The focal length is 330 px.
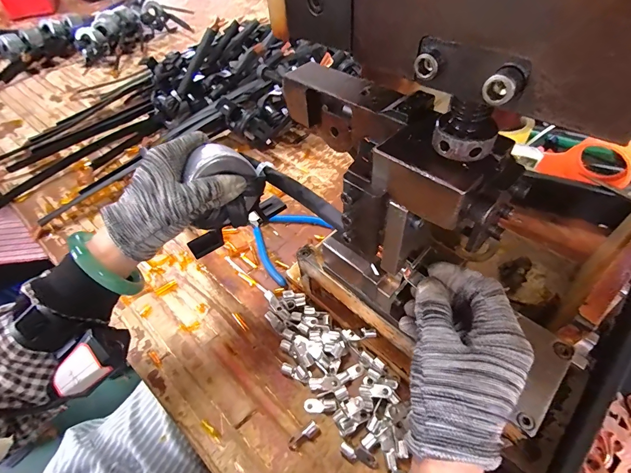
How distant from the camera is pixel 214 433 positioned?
31.4 centimetres

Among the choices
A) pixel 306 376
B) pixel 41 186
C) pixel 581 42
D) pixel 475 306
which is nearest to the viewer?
pixel 581 42

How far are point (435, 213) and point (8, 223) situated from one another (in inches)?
31.62

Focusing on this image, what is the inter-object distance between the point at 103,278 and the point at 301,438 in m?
0.223

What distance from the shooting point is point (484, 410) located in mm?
179

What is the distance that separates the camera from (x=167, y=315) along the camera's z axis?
1.315 feet

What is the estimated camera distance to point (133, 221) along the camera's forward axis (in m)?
0.248

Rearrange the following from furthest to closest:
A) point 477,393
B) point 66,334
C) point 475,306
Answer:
point 66,334, point 475,306, point 477,393

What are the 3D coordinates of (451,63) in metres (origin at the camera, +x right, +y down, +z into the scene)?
(0.056, -0.071, 0.134)

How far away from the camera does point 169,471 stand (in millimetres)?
396

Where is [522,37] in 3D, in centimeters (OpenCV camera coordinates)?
(7.0, -6.7, 11.0)

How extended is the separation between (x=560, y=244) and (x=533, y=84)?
402mm

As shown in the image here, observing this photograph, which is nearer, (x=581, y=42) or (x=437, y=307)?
(x=581, y=42)

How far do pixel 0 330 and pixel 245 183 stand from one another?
0.226 metres

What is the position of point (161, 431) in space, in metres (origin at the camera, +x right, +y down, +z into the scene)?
(-0.194, 0.247, 0.414)

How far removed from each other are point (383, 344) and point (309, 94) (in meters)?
0.252

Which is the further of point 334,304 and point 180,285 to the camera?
point 180,285

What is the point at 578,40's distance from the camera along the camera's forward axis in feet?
0.329

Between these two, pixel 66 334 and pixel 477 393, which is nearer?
pixel 477 393

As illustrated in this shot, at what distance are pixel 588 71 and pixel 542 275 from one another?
1.129 ft

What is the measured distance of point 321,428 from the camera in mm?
311

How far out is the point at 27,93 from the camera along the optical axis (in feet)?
2.801

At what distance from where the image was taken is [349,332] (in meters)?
0.355
